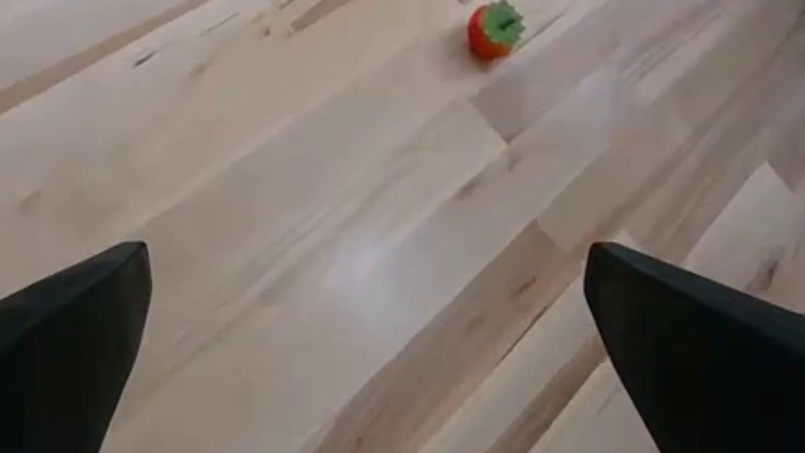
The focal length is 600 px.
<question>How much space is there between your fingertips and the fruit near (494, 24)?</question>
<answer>298 millimeters from the fingertips.</answer>
